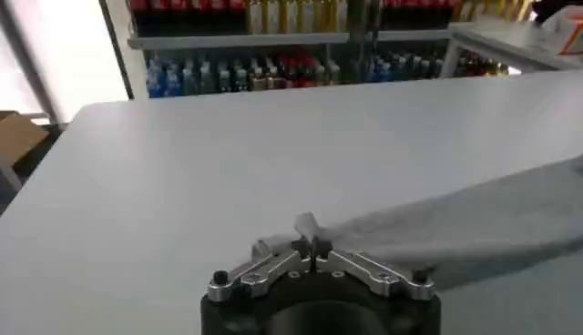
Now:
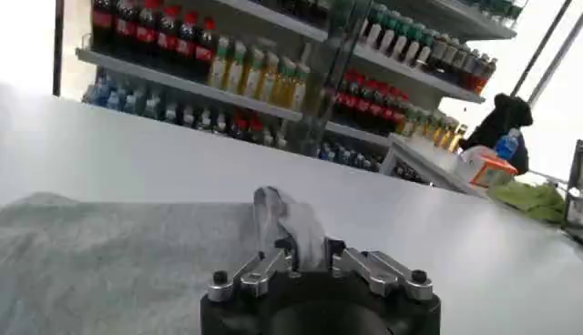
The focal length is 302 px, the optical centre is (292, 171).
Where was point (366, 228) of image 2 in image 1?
[476, 138]
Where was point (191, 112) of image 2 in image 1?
[241, 66]
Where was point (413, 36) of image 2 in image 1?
out of view
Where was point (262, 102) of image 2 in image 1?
[306, 34]
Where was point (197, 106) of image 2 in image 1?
[244, 57]
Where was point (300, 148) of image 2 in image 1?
[354, 69]
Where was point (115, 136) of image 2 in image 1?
[235, 118]
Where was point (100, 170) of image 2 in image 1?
[251, 152]
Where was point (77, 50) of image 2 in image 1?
[128, 41]
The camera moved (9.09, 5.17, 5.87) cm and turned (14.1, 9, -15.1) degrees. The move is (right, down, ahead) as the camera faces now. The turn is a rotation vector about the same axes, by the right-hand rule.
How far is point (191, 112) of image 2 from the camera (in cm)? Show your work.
Match in image 1: (241, 66)
Lens distortion: small
Corrected for the turn = (241, 66) rotated by (-14.1, -9, 15.1) degrees = (215, 126)
Shift in x = 215 − 191 = 24 px
Pixels from centre = 215 − 292 = -77 px
Depth = (focal length × move right − pixels from centre × move ahead) / shift = (302 × 9.09 − (-77) × 5.87) / 24 = (2745.18 − (-451.99)) / 24 = 3197.17 / 24 = 133.2 cm
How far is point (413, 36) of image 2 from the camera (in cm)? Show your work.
Match in image 1: out of view, so can't triangulate
Depth ≈ 142.0 cm
